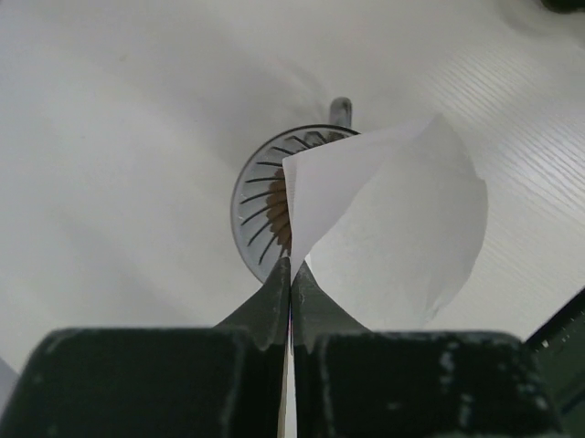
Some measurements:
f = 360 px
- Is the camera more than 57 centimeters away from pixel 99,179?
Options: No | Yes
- No
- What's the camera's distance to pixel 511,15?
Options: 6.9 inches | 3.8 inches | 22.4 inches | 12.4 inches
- 12.4 inches
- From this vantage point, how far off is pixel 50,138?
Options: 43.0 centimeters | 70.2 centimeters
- 43.0 centimeters
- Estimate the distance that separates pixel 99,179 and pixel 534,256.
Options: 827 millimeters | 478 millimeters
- 478 millimeters
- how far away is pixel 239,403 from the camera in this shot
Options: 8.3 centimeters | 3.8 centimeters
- 3.8 centimeters
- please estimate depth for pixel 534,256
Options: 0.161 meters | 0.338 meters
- 0.338 meters
